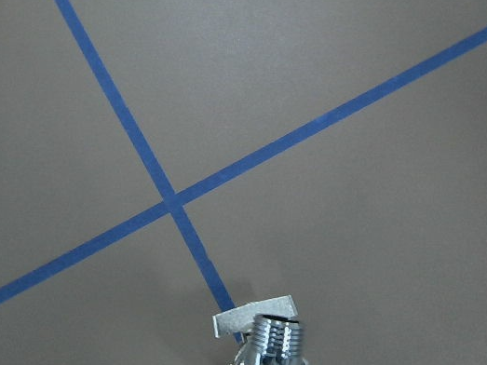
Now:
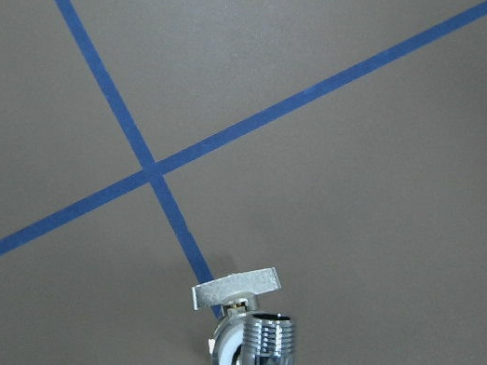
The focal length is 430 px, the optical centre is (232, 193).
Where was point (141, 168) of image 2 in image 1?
[161, 199]
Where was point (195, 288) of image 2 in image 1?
[215, 316]
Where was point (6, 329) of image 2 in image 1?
[40, 356]
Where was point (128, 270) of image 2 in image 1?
[152, 298]
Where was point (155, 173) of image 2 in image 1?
[176, 204]
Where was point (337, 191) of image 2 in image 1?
[351, 216]
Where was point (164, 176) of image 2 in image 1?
[184, 206]
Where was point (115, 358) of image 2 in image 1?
out of view
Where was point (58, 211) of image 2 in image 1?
[84, 243]
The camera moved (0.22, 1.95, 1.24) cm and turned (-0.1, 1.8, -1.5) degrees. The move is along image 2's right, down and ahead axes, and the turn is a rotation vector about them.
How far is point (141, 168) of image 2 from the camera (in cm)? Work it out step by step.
Same point in image 1: (161, 199)
Lens distortion: small
Corrected for the turn = (161, 199) rotated by (0.1, -1.8, 1.5) degrees = (147, 196)
Disparity in y = 196 - 168 = 28 px
Pixels from centre = 196 - 193 = 3 px
Depth = (focal length · move down - pixels from centre · move ahead) / disparity = (430 · 1.95 - 3 · 1.24) / 28 = (838.5 - 3.72) / 28 = 834.78 / 28 = 29.8 cm
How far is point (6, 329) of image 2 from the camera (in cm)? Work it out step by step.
Same point in image 1: (40, 356)
Lens distortion: small
Corrected for the turn = (40, 356) rotated by (0.1, -1.8, 1.5) degrees = (19, 352)
Disparity in y = 352 - 329 = 23 px
Pixels from centre = 352 - 193 = 159 px
Depth = (focal length · move down - pixels from centre · move ahead) / disparity = (430 · 1.95 - 159 · 1.24) / 23 = (838.5 - 197.16) / 23 = 641.34 / 23 = 27.9 cm
